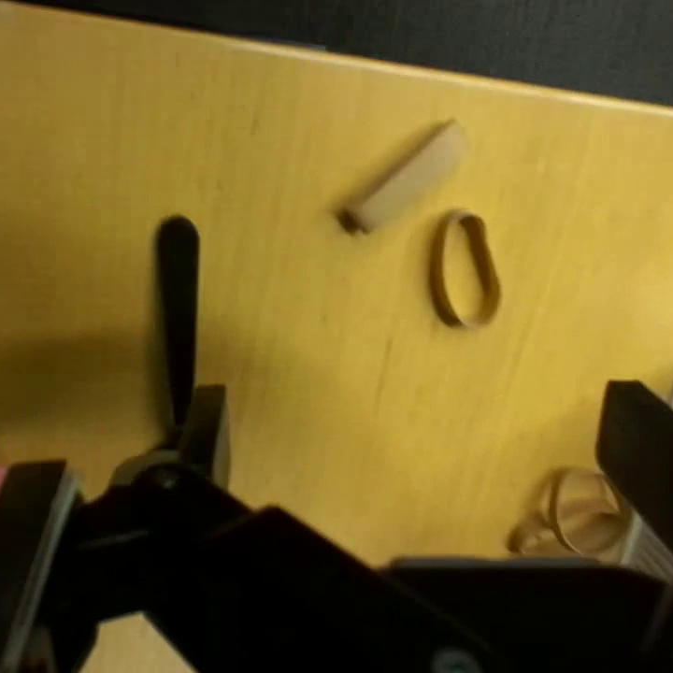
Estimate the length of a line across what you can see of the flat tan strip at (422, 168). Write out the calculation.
True span ≈ 6.0 cm
Edge pixels: (348, 231), (463, 135)
Span in the image = √((463 − 348)² + (231 − 135)²) = 150 px
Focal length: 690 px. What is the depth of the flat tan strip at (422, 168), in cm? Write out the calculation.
Depth = focal length × true span / span in the image = 690 × 6.0 / 150 = 27.6 cm
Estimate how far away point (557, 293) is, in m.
0.314
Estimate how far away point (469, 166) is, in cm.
28.8
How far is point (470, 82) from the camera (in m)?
0.276
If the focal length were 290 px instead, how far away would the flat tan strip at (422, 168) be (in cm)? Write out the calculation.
Depth = focal length × true span / span in the image = 290 × 6.0 / 150 = 11.6 cm
